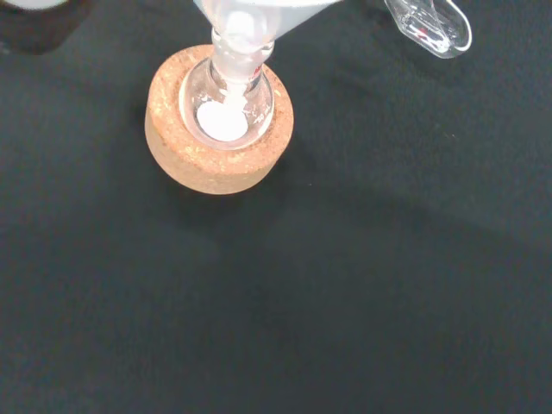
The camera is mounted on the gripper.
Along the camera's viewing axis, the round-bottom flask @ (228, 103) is 26.4 cm out.
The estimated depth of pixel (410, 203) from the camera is 33.6 cm.
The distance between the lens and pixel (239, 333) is 27.4 cm.
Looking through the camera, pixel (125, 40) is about 31.1 cm away.
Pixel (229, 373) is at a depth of 26.6 cm.
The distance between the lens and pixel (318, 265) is 30.1 cm.
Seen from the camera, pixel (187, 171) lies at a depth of 27.6 cm.
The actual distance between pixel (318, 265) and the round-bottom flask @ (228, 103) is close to 10.5 cm.
